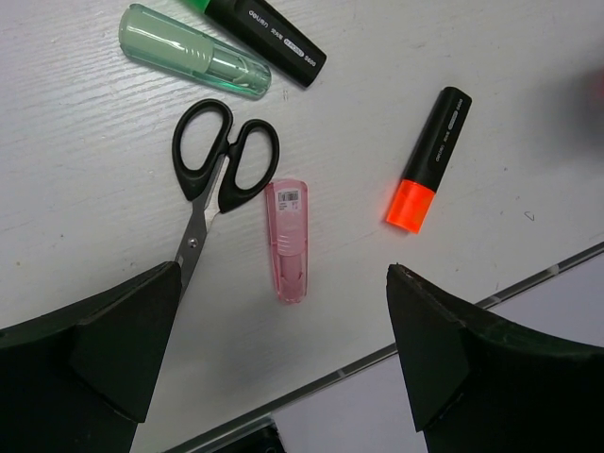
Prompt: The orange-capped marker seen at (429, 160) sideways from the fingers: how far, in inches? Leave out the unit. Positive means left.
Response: -3.9

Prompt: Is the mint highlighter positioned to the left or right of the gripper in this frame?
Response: left

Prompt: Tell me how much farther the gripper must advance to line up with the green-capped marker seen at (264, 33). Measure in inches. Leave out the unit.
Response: 5.5

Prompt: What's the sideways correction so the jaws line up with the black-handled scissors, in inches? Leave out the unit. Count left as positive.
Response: 1.8

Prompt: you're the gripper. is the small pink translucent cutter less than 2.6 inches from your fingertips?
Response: No

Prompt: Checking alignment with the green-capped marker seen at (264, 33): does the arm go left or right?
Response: left

